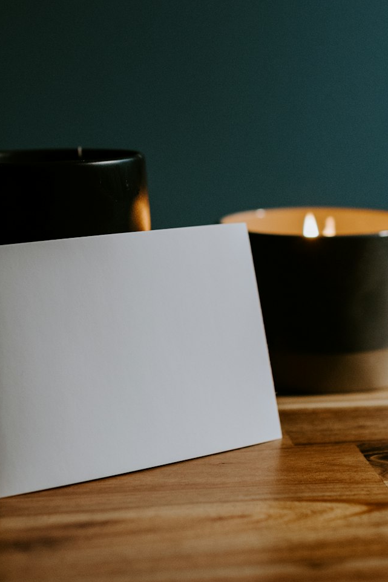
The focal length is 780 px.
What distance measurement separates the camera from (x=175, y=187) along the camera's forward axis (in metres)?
1.36

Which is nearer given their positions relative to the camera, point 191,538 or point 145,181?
point 191,538

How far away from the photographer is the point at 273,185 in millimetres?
1382

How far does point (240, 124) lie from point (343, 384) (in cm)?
93

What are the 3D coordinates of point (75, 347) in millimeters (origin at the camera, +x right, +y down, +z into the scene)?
(-54, 26, 358)

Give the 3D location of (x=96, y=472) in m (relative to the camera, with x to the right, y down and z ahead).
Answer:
(-0.04, 0.08, 0.36)

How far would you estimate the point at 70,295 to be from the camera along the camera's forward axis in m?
0.36

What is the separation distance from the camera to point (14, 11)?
1279 mm

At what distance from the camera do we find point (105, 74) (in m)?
1.31

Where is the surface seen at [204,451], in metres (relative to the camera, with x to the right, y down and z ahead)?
(0.00, 0.08, 0.38)

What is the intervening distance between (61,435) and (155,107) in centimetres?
105

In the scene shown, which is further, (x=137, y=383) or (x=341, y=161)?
(x=341, y=161)

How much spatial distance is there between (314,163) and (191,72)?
268mm

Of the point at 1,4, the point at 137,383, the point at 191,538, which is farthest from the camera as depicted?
the point at 1,4

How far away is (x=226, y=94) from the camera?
4.39ft

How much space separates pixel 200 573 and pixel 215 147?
1.12 metres

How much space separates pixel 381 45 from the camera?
4.40 feet

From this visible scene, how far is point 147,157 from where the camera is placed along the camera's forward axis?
1.33 meters

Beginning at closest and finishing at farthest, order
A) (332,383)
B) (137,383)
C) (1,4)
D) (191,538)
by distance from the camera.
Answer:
1. (191,538)
2. (137,383)
3. (332,383)
4. (1,4)

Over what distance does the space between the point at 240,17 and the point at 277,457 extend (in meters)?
1.07

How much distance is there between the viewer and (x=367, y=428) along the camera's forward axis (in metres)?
0.43

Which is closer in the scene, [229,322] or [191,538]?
[191,538]

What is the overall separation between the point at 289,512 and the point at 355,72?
1.14 metres
